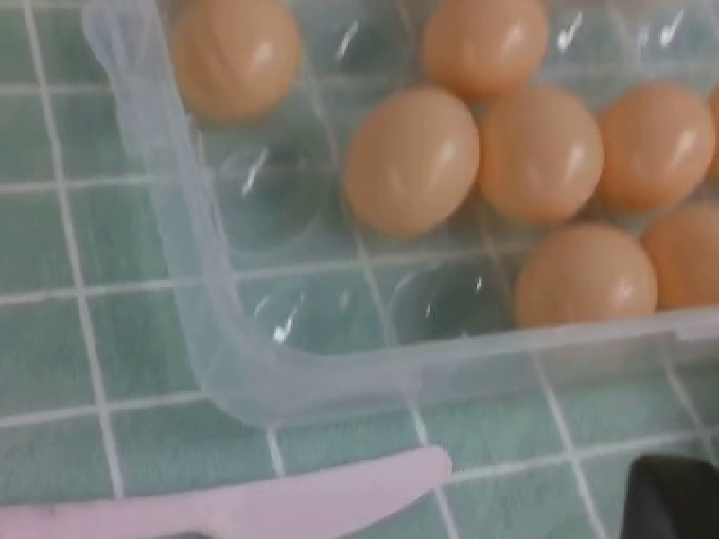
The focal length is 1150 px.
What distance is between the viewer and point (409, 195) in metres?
0.372

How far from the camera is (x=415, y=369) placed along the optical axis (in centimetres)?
31.1

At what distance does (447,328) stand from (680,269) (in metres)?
0.077

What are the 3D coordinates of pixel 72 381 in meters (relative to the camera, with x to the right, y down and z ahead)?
(-0.087, 0.034, 0.344)

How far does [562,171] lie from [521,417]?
0.082 m

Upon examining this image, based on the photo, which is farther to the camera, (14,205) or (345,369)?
(14,205)

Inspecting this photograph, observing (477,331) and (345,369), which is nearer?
(345,369)

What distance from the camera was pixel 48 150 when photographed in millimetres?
387

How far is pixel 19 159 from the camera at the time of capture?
38.2cm

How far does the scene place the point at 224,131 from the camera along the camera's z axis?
406mm

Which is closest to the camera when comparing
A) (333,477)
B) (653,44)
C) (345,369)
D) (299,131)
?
(345,369)

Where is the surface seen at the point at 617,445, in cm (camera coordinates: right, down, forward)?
(8.4, 5.8, 38.3)

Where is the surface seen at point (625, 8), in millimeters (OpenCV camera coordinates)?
(112, -110, 499)

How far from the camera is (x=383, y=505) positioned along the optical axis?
1.146 feet

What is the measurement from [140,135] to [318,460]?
12.6 centimetres

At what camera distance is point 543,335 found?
0.329m

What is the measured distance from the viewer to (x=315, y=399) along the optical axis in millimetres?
323

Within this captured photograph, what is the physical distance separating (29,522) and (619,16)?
0.323m

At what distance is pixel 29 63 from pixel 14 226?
71 millimetres

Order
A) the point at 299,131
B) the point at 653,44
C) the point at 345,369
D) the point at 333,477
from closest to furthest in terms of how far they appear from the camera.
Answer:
the point at 345,369, the point at 333,477, the point at 299,131, the point at 653,44

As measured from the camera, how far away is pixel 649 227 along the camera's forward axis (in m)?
0.404

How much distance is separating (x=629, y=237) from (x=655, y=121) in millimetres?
48
